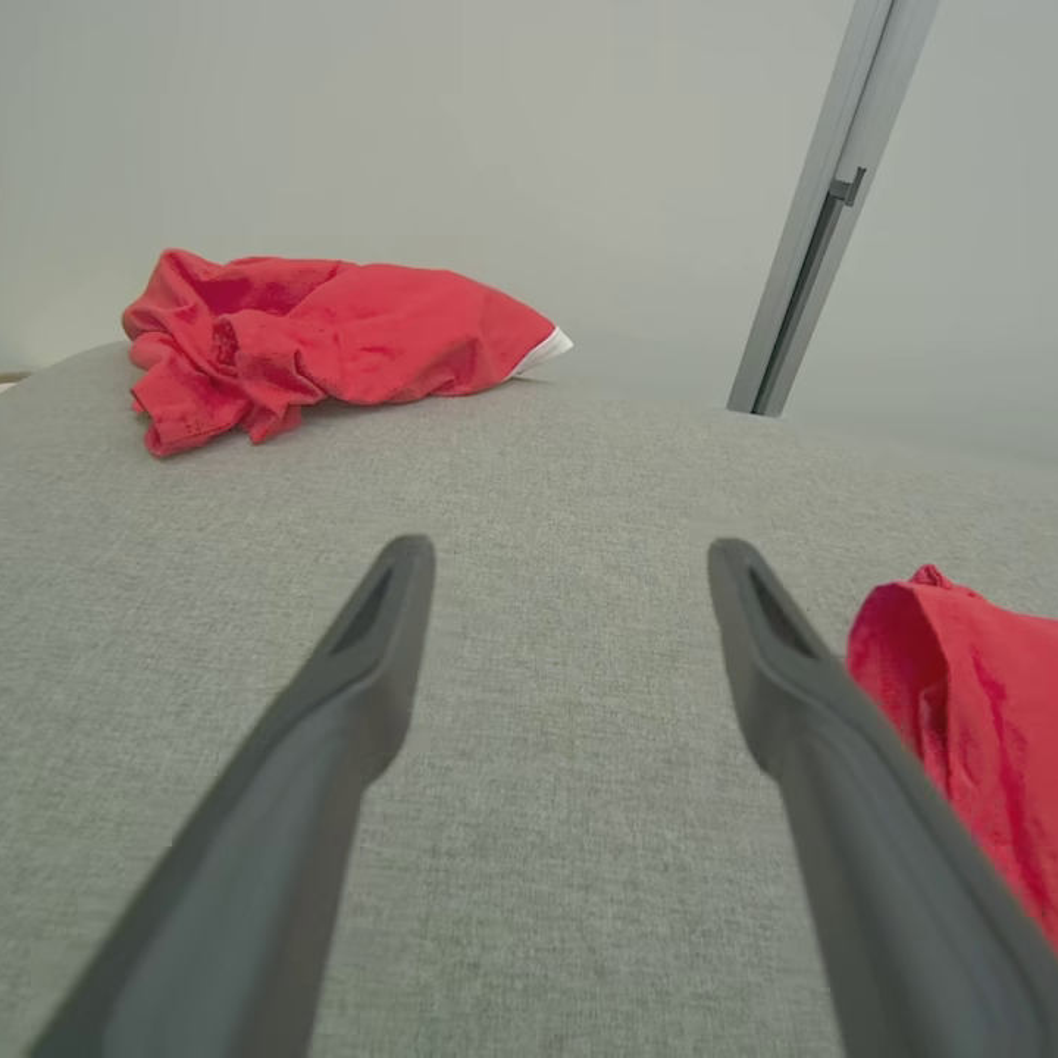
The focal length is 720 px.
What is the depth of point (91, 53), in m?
0.633
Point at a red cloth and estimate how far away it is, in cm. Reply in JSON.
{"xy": [265, 335], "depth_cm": 33.8}
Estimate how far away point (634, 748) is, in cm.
23.2
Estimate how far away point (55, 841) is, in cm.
18.5
